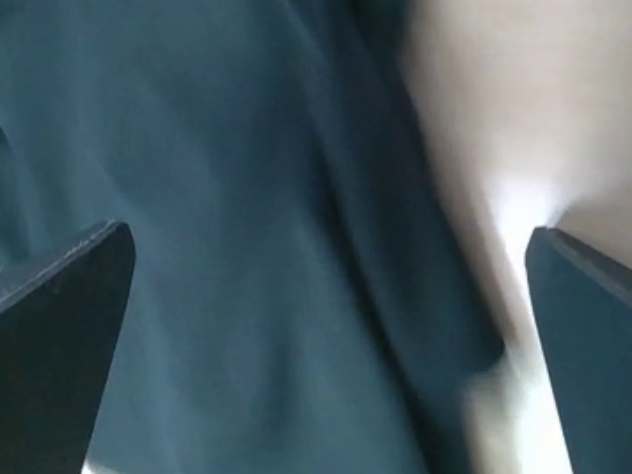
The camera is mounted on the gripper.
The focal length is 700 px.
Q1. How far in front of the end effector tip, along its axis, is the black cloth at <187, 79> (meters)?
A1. 0.075 m

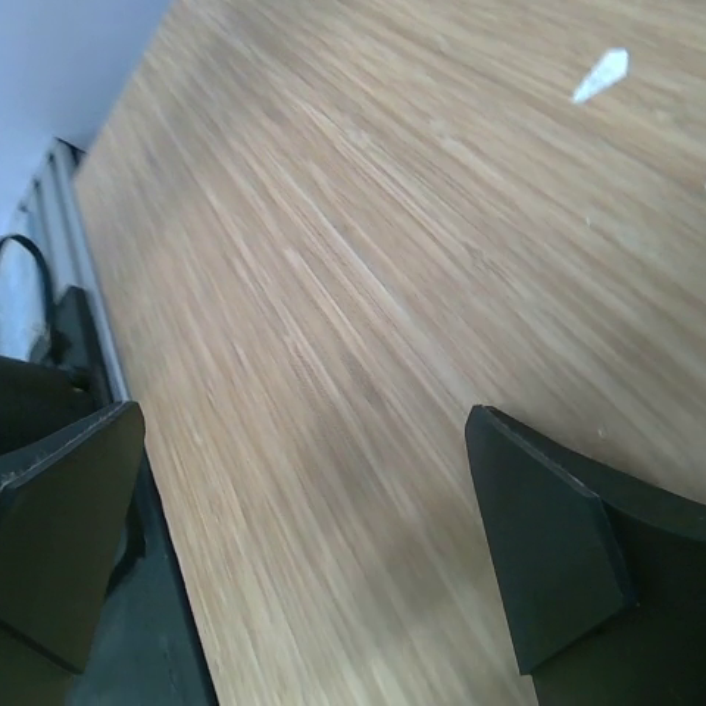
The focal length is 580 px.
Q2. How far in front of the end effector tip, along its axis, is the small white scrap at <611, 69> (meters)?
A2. 0.076 m

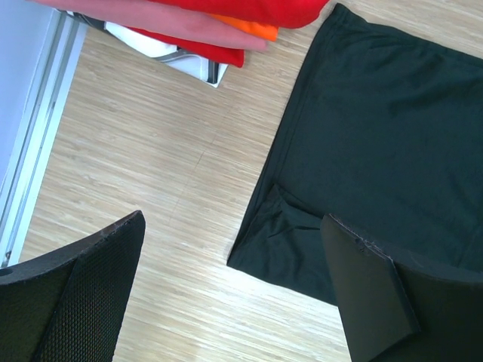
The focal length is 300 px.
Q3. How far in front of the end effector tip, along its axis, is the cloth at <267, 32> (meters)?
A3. 0.227 m

